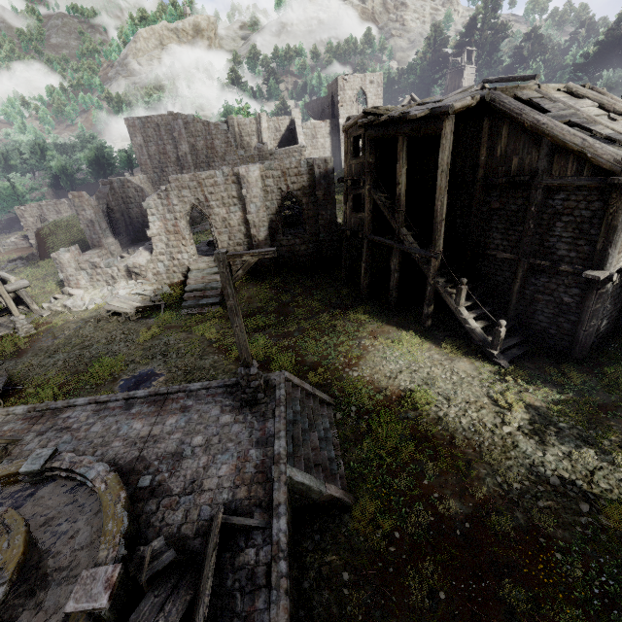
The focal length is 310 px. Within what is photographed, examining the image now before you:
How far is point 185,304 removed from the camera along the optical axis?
20203 mm

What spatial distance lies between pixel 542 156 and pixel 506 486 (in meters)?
10.9

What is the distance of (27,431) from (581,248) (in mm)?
19127

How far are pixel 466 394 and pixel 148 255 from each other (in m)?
22.7

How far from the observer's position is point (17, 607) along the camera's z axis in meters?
5.23

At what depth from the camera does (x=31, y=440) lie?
9.25 metres

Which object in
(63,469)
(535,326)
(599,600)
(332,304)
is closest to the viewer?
(599,600)

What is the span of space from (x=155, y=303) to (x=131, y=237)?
15724 mm

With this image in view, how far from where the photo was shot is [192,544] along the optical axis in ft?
20.7

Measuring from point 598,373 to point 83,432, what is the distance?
17.0 meters

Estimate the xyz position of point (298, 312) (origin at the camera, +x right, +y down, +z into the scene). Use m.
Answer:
(-0.74, 0.09, 18.88)

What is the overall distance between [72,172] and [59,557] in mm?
82378

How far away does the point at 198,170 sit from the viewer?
38469 millimetres

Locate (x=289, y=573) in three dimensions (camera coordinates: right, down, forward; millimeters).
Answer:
(-402, 4834, 5719)

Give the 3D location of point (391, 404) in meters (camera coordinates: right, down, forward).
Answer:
(2.85, 3.34, 11.07)

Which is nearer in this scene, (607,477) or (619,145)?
(607,477)

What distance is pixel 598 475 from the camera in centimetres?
820

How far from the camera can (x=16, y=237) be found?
48812 mm

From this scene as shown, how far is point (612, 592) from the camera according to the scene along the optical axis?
6199mm

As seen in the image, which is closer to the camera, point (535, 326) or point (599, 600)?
point (599, 600)

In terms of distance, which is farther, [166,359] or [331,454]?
[166,359]

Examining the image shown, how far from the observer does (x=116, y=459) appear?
8.36m

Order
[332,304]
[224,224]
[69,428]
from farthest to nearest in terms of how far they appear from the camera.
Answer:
[224,224] → [332,304] → [69,428]
